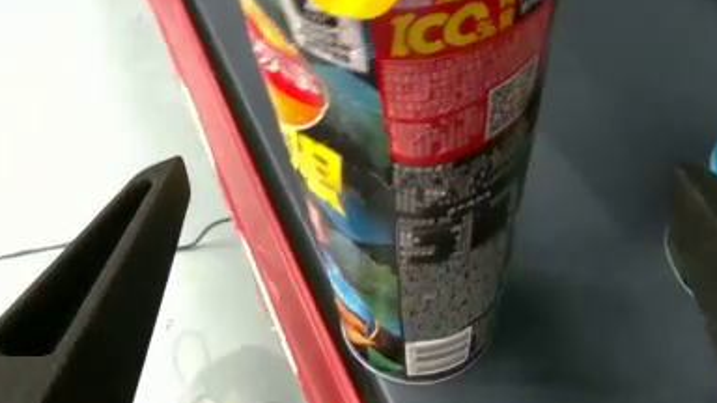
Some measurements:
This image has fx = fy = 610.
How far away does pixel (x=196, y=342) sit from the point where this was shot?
Roughly 118.0 centimeters.

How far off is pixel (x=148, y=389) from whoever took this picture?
Roughly 114.5 centimeters.

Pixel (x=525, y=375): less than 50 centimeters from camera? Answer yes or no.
Yes.

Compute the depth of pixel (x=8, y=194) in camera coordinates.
Roughly 135.2 centimeters.

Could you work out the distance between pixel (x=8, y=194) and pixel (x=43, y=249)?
Roughly 18.2 centimeters.

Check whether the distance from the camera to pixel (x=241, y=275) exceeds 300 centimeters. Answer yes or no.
No.

